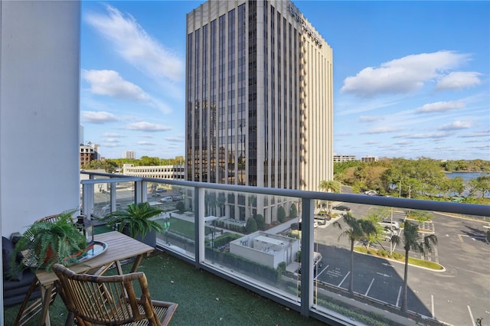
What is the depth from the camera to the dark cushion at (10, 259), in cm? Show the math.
Opposite edges: (7, 238), (10, 280)
Physical size across the line of sight ≈ 38.2 cm
Size in the image = √((10 − 7)² + (280 − 238)²) = 42 px
Focal length ≈ 230 px
Distance from the camera = focal length × physical size / size in the image = 230 × 38.2 / 42 = 209.2 cm
